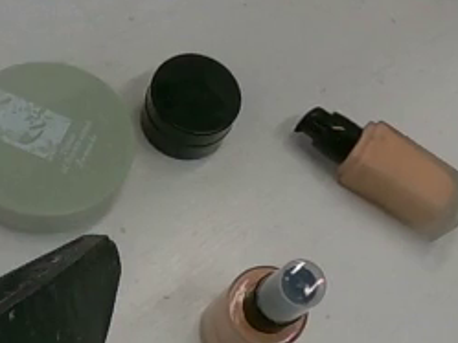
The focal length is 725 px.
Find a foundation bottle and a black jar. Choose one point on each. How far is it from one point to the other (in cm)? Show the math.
Foundation bottle: at (387, 173), depth ~ 38.3 cm
Black jar: at (194, 107), depth ~ 35.1 cm
Offset in the image plane ~ 10.1 cm
Depth offset = 38.3 - 35.1 = 3.2 cm
Total distance = sqrt(offset in the image plane**2 + depth offset**2) = sqrt(10.1**2 + 3.2**2) = 10.6 cm
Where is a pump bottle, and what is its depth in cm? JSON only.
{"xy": [262, 310], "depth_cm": 29.0}
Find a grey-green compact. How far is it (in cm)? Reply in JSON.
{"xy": [43, 142], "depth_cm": 32.0}
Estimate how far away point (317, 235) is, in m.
0.385
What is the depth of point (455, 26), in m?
0.482
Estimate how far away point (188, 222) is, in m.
0.361
